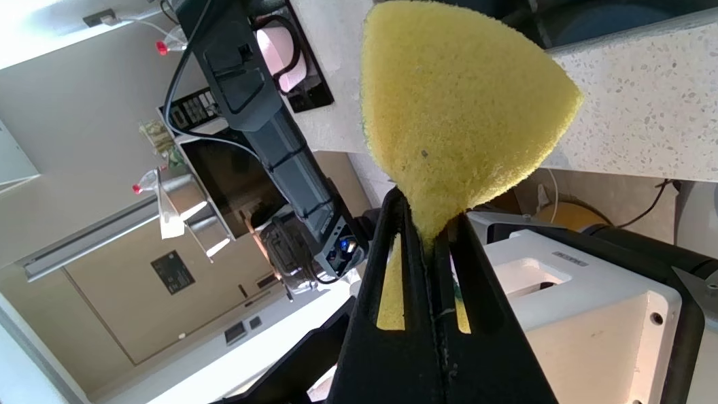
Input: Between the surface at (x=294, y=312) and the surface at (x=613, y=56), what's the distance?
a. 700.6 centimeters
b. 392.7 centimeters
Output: b
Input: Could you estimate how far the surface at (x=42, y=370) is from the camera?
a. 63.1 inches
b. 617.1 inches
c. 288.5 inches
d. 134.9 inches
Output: d
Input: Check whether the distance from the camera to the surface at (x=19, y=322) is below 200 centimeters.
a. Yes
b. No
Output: b
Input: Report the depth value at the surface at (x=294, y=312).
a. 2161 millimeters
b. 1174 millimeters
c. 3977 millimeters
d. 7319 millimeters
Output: c
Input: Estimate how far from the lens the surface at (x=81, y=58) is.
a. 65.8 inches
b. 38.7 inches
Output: a
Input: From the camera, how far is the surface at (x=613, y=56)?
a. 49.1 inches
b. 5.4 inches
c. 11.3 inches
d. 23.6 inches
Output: c
